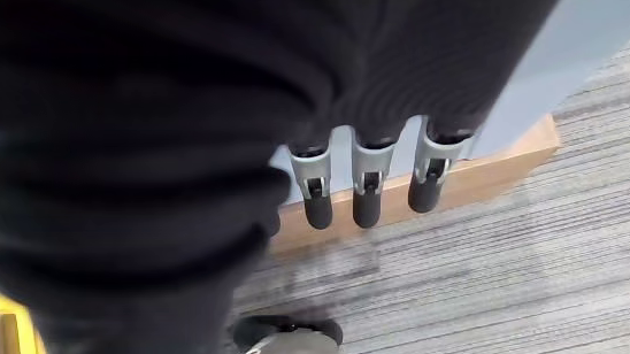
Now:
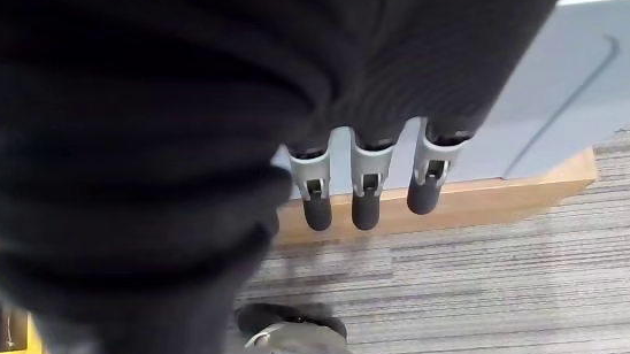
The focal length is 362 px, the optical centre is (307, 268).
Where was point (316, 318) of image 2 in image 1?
[310, 323]
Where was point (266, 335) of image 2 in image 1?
[256, 351]
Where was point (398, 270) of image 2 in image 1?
[384, 263]
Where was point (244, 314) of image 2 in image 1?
[238, 329]
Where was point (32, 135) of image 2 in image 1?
on the gripper
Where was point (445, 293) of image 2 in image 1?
[433, 278]
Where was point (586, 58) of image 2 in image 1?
hidden
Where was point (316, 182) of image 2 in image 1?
on the gripper
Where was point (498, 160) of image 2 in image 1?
hidden
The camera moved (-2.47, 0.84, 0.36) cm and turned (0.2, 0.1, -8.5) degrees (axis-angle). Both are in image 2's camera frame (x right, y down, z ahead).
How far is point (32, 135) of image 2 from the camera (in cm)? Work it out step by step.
Same point in image 1: it moves with the camera, so can't triangulate
Depth ≈ 4.8 cm
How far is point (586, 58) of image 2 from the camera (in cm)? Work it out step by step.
Same point in image 1: hidden, so can't triangulate
Depth ≈ 20.0 cm
